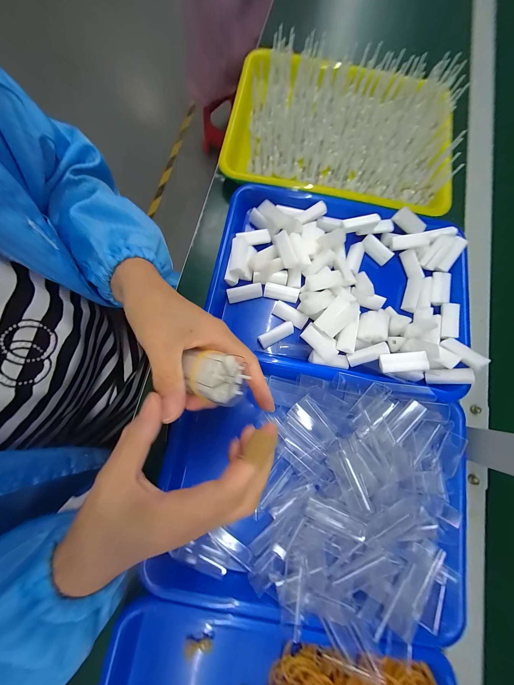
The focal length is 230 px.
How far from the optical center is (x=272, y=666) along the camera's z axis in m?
0.228

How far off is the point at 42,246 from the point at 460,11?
1.136 metres

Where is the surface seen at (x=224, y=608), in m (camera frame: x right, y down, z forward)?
(-0.031, 0.256, 0.218)

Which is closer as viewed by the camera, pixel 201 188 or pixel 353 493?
pixel 353 493

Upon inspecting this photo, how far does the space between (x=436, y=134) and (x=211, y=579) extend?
0.612 metres

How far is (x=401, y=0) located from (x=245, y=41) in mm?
420

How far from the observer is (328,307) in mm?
273

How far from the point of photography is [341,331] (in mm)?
277

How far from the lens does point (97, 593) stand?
0.156 m

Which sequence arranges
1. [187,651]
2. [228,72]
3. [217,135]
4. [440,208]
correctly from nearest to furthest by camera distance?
[187,651]
[440,208]
[228,72]
[217,135]

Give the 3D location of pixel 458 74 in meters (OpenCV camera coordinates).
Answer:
(0.286, -0.380, 0.321)

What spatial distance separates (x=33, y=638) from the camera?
12.9 centimetres

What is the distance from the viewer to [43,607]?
13.7cm

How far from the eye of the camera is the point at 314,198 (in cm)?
31.5

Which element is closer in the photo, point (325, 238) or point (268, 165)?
point (325, 238)

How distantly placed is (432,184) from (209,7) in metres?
0.976

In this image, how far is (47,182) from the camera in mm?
209

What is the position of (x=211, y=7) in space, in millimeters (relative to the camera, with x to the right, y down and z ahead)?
(-138, -1022, 689)

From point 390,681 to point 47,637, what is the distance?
0.298 meters

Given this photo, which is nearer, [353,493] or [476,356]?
[353,493]

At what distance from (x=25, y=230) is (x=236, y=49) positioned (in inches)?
39.61

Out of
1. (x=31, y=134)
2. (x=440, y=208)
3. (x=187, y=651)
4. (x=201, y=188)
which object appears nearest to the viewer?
(x=31, y=134)

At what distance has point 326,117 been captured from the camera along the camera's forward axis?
1.121 ft
